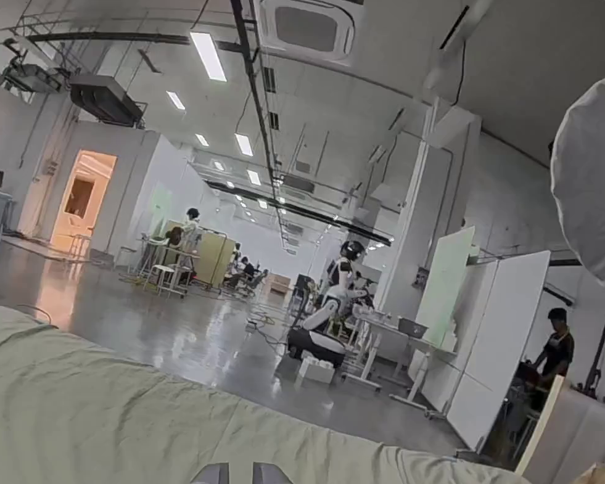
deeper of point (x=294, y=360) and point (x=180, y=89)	point (x=180, y=89)
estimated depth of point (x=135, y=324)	313 cm
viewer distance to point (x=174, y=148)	709 cm
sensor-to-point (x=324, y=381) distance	330 cm
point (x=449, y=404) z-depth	322 cm
